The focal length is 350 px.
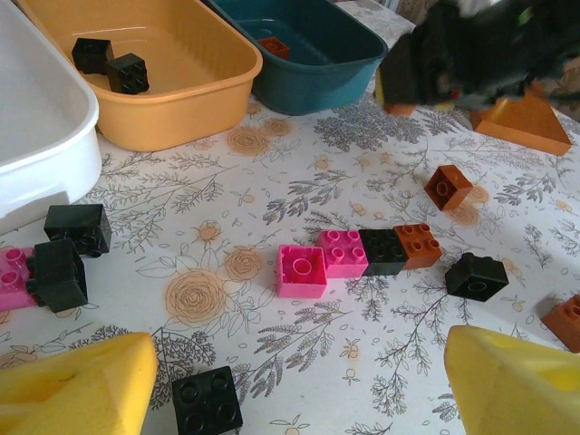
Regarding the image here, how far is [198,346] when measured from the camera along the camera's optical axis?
0.22 m

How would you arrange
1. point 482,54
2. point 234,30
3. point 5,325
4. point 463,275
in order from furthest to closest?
point 234,30 > point 463,275 > point 482,54 > point 5,325

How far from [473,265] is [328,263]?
0.11 meters

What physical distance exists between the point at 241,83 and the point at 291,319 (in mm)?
201

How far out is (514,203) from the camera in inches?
14.53

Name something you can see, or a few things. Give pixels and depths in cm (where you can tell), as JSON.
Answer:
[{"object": "white tray", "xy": [54, 136]}, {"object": "pink brick", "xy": [301, 270], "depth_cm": 24.7}, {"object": "orange-yellow tray", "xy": [182, 109], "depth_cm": 28.8}, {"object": "black brick", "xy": [385, 251], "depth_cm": 27.0}]

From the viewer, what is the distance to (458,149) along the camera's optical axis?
41.4cm

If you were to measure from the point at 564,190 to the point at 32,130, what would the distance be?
54.7cm

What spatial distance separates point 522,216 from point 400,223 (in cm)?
14.4

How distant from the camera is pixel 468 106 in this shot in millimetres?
279

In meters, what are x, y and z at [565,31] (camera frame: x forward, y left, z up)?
(0.205, -0.159, 0.109)

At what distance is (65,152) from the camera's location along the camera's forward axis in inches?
8.64

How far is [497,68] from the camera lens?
23.0cm

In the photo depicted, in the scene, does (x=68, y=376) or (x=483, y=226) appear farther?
(x=483, y=226)

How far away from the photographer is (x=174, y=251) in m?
0.26

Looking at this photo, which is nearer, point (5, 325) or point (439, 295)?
point (5, 325)

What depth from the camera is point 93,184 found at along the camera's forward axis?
26.7 centimetres

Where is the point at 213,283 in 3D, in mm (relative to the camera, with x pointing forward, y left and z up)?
(247, 56, -46)
